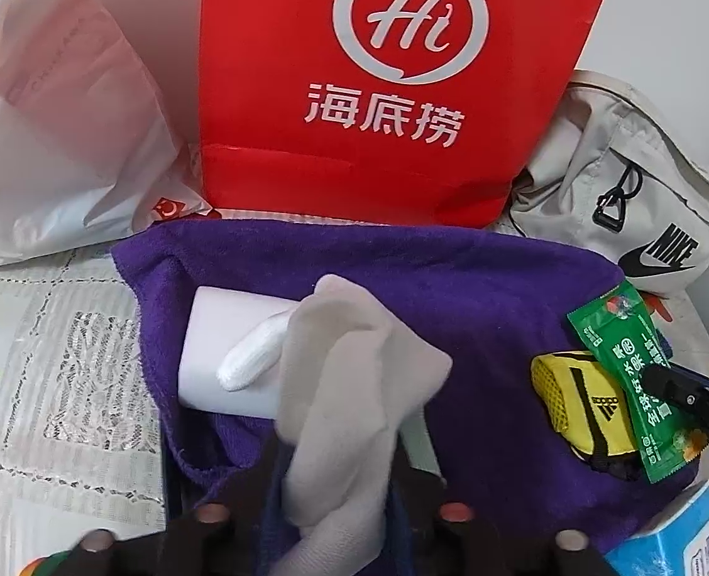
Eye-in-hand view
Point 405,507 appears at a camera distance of 8 centimetres.
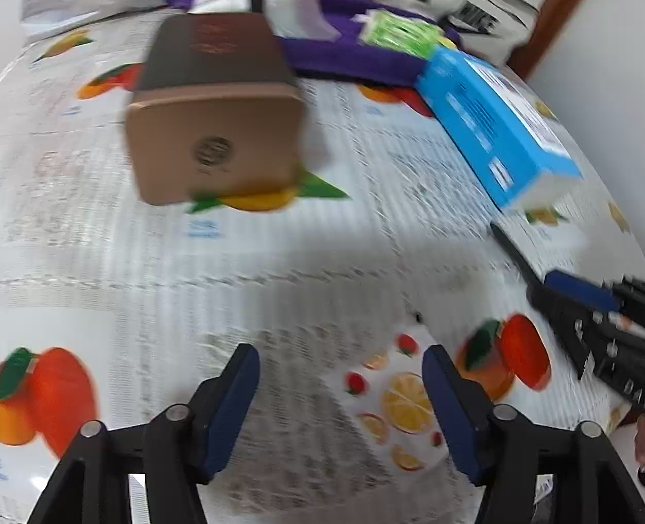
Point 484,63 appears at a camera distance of 24 centimetres.
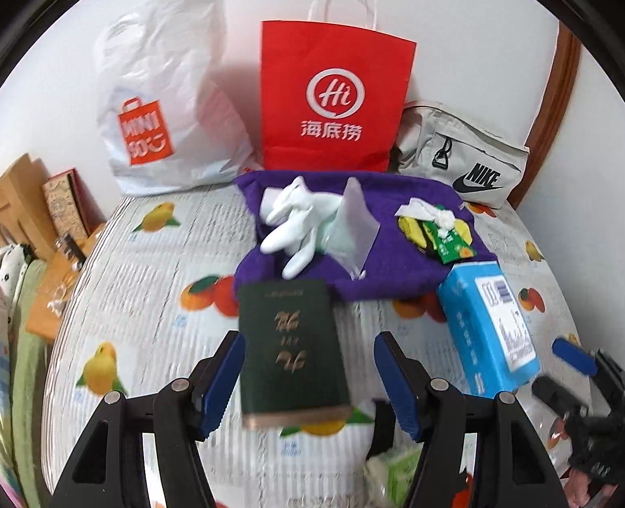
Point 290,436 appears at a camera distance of 18 centimetres.
